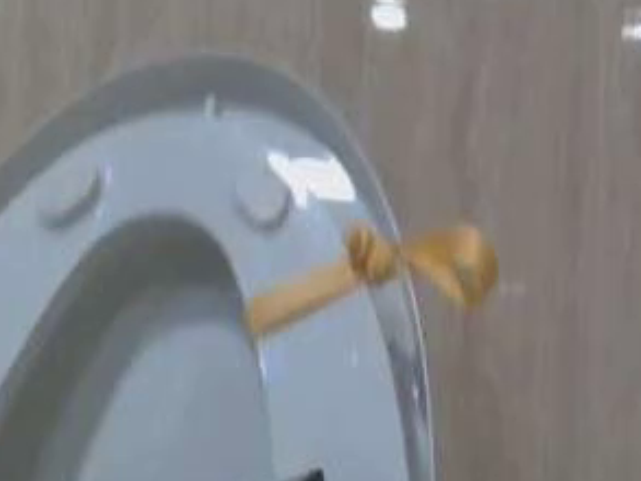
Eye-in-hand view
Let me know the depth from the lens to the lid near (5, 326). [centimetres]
approx. 49.4cm
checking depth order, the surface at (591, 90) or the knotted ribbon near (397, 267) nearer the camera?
the knotted ribbon near (397, 267)
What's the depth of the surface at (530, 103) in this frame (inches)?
approx. 27.3in
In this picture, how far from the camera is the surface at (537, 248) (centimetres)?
approx. 67.0cm
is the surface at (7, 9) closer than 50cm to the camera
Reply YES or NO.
NO
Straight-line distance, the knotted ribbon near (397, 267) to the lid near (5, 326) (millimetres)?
approx. 252mm
